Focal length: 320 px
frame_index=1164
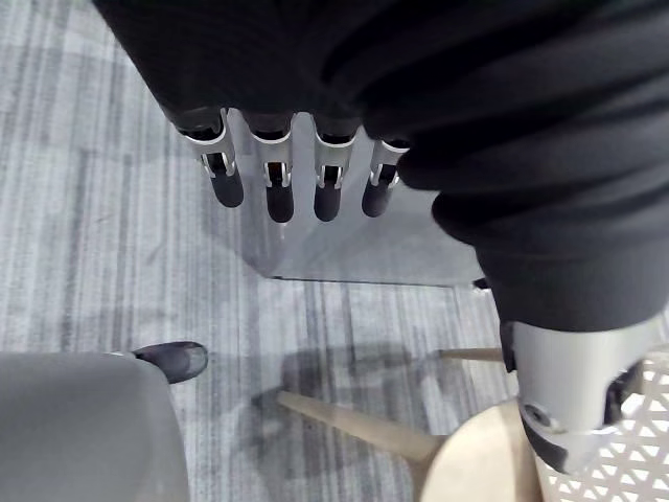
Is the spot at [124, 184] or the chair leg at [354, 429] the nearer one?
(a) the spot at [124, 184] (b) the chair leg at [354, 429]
b
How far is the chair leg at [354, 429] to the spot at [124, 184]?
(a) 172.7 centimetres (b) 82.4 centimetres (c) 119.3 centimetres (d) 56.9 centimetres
d
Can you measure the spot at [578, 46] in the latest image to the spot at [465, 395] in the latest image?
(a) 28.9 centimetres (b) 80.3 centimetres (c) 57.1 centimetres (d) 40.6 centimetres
b
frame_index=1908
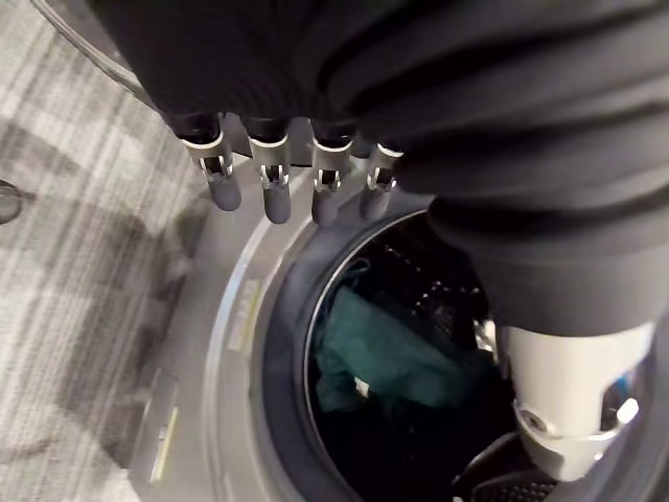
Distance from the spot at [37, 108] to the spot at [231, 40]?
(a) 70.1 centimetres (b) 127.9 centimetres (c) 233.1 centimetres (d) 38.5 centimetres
a
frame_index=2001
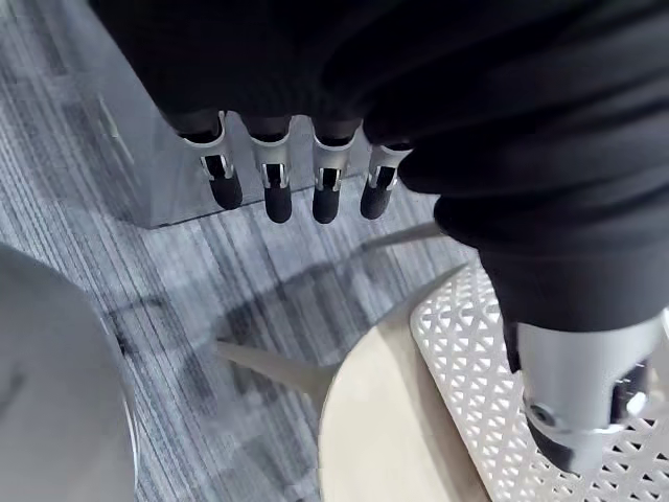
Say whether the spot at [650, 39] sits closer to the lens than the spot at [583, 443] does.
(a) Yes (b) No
a
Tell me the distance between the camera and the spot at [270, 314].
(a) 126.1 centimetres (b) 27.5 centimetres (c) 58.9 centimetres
c
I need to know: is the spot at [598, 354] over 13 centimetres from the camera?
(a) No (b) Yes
a
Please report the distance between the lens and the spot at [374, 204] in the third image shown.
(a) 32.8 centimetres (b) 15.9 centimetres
b
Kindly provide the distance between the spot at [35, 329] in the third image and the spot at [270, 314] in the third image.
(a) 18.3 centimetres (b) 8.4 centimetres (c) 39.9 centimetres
c
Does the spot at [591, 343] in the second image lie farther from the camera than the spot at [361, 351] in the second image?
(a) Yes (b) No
b
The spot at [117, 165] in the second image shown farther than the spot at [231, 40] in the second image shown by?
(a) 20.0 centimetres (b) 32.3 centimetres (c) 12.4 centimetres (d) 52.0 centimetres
d
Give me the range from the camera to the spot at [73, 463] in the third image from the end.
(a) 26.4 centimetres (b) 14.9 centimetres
b
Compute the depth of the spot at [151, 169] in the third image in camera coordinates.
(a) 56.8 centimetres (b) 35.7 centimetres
b
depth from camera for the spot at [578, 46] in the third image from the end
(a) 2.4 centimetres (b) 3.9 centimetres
b
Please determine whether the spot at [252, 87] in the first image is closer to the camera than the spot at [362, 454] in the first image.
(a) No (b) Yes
b
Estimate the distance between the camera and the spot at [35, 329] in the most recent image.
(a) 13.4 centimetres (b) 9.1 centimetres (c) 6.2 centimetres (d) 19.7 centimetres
d
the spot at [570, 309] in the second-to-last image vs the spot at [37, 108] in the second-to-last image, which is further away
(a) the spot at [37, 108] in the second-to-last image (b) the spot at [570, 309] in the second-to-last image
a
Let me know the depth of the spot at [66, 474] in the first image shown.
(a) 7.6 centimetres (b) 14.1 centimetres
b
